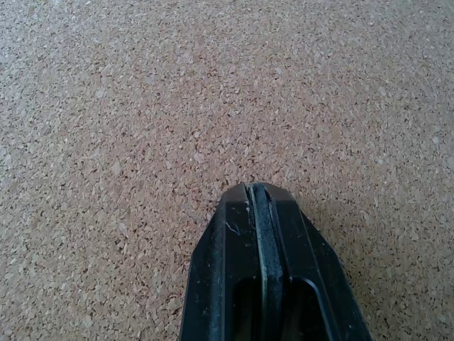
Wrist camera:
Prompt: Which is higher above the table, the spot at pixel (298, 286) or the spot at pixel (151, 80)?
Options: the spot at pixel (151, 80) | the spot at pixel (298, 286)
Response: the spot at pixel (298, 286)

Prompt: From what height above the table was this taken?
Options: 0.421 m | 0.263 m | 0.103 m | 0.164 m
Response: 0.103 m

